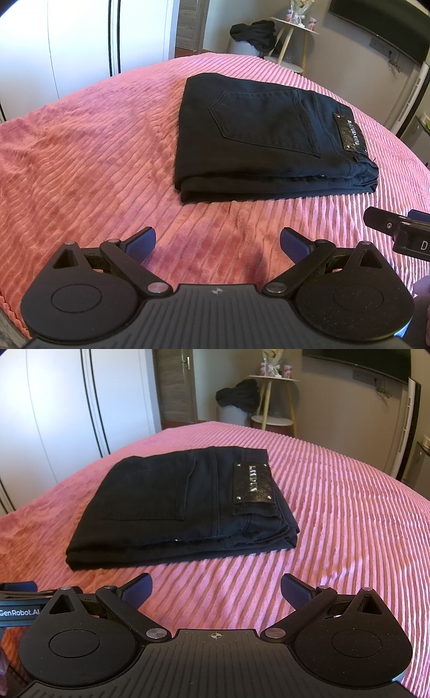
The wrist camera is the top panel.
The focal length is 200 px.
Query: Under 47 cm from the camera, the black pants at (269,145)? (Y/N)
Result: Y
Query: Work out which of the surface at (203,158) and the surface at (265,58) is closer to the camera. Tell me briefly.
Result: It looks like the surface at (203,158) is nearer.
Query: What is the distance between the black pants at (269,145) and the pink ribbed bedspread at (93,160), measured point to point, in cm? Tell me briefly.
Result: I'd say 23.2 cm.
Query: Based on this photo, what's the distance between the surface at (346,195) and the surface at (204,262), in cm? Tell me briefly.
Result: Somewhere around 23.4 cm.
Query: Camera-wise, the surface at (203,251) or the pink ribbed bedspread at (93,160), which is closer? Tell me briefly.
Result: The surface at (203,251) is nearer.
